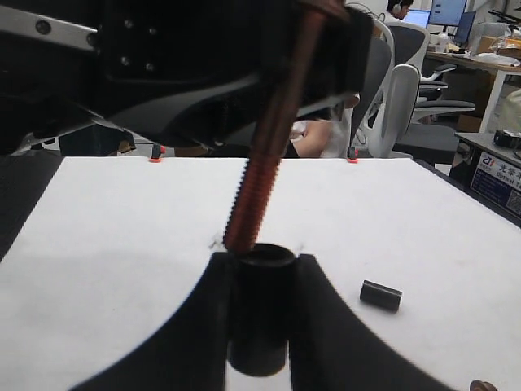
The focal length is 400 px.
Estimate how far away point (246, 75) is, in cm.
9.5
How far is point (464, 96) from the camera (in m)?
3.50
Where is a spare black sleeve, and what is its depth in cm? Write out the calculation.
Position in the image: (379, 295)
Endpoints: (377, 307), (384, 286)
Apparent size = sqrt((384 - 377)^2 + (307 - 286)^2) = 22 px
True size ≈ 2.0 cm
Depth = focal length * true size / apparent size = 400 * 2.0 / 22 = 36.4 cm
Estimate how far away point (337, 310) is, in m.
0.09
